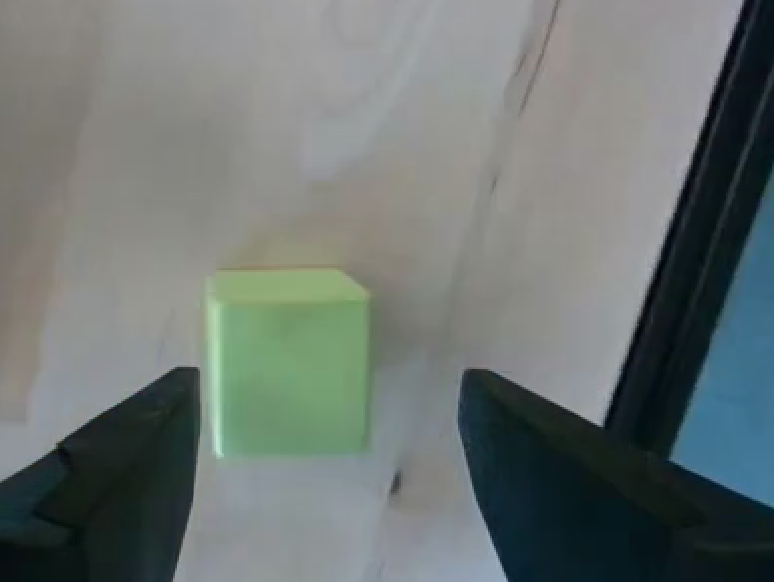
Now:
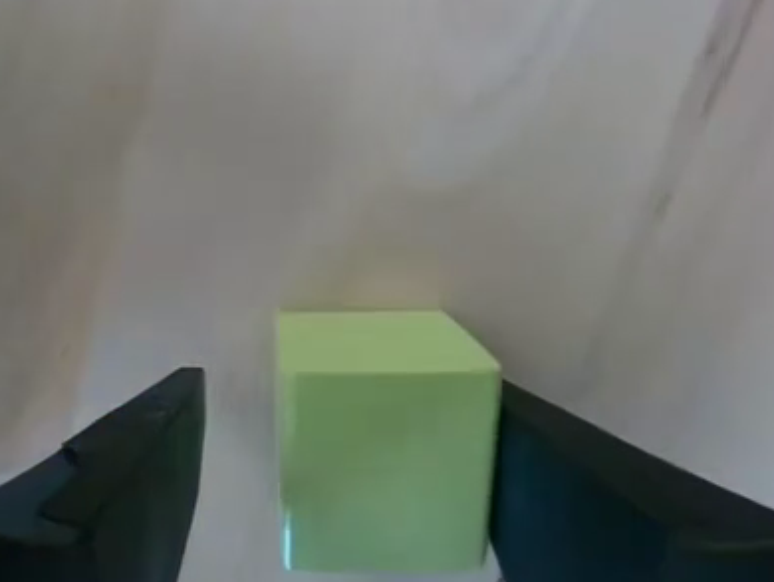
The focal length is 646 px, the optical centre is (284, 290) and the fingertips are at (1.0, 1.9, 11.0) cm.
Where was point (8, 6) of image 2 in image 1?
out of view
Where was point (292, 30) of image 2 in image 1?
[205, 57]
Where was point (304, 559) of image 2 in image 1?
[232, 448]
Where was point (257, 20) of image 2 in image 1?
[177, 50]
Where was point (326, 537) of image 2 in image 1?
[249, 432]
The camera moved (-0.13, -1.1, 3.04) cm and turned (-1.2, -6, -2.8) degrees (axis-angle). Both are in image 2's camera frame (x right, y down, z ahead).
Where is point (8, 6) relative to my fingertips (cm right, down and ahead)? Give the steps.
Same point in image 1: out of view, so can't triangulate
Depth ≈ 10.1 cm
Right of the camera = (x − centre x) × depth ÷ focal length = (8 − 284) × 10.1 ÷ 646 = -4.3 cm
Down from the camera = (y − centre y) × depth ÷ focal length = (6 − 290) × 10.1 ÷ 646 = -4.4 cm
From the fingertips = (right, down, depth) − fingertips = (-4.3, -4.4, 10.1) − (1.0, 1.9, 11.0) = (-5.3, -6.3, -0.9) cm
Would closing now pinch that exact spot? no
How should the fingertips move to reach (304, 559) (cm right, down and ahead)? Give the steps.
Same point in image 1: (232, 448)
Lens distortion: small
Corrected for the turn = (232, 448) rotated by (1.2, 6, 2.8) degrees = (293, 432)
Disparity in y = 432 − 559 = -127 px
Pixels from centre = 432 − 290 = 142 px
Depth = (focal length × move down − pixels from centre × move ahead) ÷ disparity = (646 × (-1.1) − 142 × 3.04) ÷ (-127) = (-710.6 − 431.68) ÷ (-127) = -1142.28 ÷ (-127) = 9.0 cm
Right of the camera = (x − centre x) × depth ÷ focal length = (304 − 284) × 9.0 ÷ 646 = 0.3 cm
Down from the camera = (y − centre y) × depth ÷ focal length = (559 − 290) × 9.0 ÷ 646 = 3.7 cm
From the fingertips = (right, down, depth) − fingertips = (0.3, 3.7, 9.0) − (1.0, 1.9, 11.0) = (-0.7, 1.8, -2.0) cm
Would closing now pinch that exact spot? maybe
